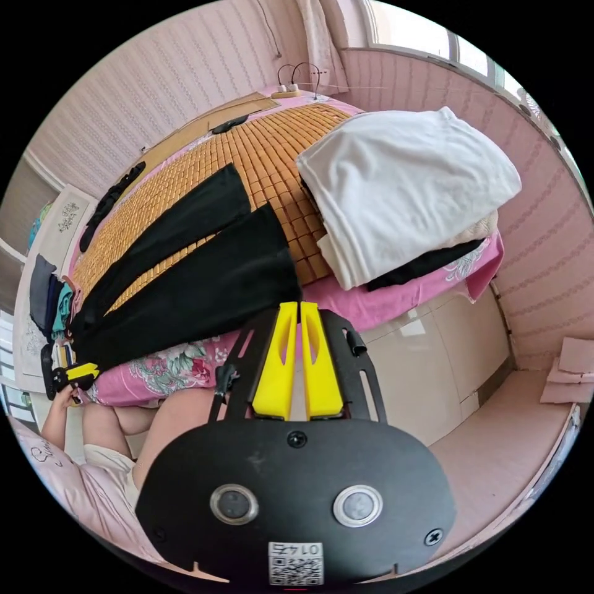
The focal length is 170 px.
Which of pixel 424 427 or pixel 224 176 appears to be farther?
pixel 424 427

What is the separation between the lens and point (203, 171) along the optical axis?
0.380 meters

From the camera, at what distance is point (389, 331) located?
0.685 m

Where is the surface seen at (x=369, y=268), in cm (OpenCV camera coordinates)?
(7.4, -3.6, 17.2)

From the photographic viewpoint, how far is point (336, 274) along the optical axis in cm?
19.4

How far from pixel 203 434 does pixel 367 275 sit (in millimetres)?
185

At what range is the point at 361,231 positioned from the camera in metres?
0.157

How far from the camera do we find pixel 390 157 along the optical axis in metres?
0.143

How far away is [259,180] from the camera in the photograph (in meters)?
0.312

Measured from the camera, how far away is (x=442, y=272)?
0.717 ft

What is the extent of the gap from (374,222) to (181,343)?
0.327 m

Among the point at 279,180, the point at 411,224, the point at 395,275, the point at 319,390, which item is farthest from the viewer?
the point at 279,180

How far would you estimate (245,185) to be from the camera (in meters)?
0.314

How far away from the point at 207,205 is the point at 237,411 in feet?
1.322

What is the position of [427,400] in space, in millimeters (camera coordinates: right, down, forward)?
(581, 439, 580)

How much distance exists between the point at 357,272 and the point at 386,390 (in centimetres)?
68.1

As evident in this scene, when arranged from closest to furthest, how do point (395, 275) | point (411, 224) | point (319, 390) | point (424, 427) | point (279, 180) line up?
point (319, 390) < point (411, 224) < point (395, 275) < point (279, 180) < point (424, 427)

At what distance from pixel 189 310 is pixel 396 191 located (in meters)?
0.329

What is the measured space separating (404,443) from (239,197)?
0.402 metres

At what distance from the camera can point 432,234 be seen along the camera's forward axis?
0.151 m

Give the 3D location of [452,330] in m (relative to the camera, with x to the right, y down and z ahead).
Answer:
(0.730, 0.132, 0.627)

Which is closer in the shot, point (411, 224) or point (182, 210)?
point (411, 224)

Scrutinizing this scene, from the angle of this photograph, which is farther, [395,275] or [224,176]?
[224,176]
